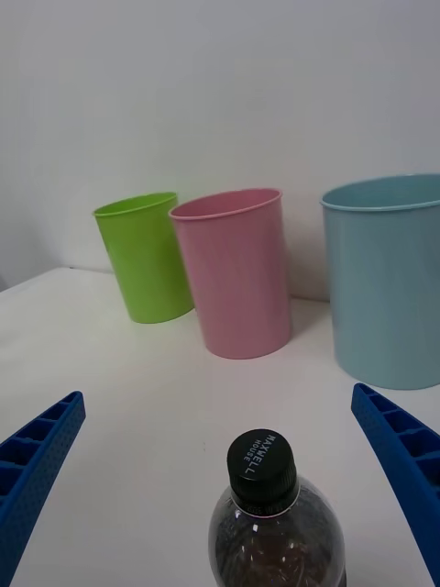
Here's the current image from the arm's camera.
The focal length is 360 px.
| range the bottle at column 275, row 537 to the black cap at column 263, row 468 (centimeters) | 3.6 |
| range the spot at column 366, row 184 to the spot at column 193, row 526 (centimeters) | 44.3 |
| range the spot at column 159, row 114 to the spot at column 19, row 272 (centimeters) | 101.9 |
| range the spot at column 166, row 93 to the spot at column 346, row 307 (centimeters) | 51.2 |
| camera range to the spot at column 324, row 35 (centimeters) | 47.4 |
